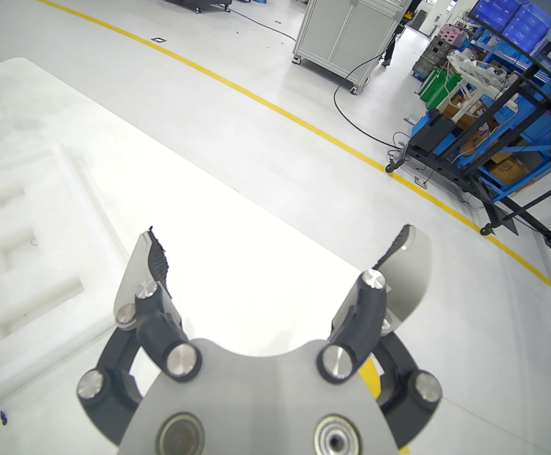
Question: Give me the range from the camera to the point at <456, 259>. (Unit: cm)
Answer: Roughly 136.6 cm from the viewpoint.

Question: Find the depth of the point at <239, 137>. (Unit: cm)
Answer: About 146.5 cm from the camera.

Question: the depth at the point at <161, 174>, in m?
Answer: 0.379 m, roughly.

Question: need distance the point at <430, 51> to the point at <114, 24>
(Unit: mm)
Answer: Just about 5348 mm.

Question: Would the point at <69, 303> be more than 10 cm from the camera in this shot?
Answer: Yes

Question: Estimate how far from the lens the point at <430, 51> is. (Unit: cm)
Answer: It's roughly 368.8 cm from the lens.

